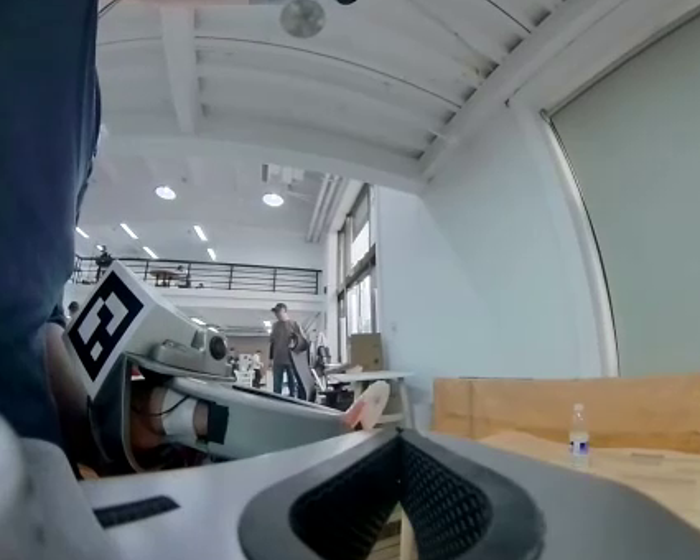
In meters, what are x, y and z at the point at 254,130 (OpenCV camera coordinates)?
(-0.829, -1.237, 1.971)

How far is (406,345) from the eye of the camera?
2440 mm

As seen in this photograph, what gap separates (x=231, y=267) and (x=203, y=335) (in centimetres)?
866.6

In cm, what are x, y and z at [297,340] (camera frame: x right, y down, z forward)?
(-49.6, 54.4, 228.5)

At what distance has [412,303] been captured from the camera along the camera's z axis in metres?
2.386

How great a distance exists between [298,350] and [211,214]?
6888 mm

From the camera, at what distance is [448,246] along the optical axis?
1.903m

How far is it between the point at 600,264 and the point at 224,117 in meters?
2.837

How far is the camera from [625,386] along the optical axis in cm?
51.3

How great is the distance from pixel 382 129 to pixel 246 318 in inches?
284.50

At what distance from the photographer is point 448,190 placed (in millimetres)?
1985

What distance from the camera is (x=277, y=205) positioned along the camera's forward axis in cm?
779.2

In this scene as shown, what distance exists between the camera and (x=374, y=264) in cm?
474.1

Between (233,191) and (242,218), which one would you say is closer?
(233,191)

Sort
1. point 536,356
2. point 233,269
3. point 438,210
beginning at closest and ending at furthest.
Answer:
1. point 536,356
2. point 438,210
3. point 233,269

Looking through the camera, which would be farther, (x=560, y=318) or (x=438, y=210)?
(x=438, y=210)

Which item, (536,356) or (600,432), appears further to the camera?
(536,356)

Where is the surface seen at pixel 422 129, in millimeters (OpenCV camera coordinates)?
(587, -1367, 2023)

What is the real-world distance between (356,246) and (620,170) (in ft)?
18.786

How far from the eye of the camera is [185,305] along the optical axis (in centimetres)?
728.8

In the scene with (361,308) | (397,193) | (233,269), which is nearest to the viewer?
(397,193)

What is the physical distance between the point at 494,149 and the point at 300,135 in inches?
61.23

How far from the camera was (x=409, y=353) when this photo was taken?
2338 millimetres
